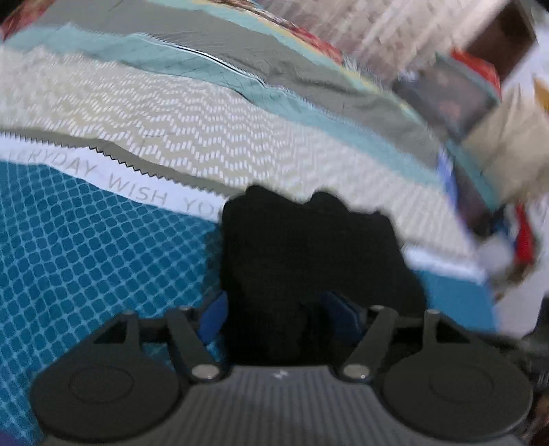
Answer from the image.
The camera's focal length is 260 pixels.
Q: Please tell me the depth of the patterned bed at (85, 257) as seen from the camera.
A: approx. 13.1 cm
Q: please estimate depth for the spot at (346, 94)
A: approx. 58.5 cm
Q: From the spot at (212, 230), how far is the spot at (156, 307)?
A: approx. 8.0 cm
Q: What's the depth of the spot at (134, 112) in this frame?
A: approx. 22.5 cm
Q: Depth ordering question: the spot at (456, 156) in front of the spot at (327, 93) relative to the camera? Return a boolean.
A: false
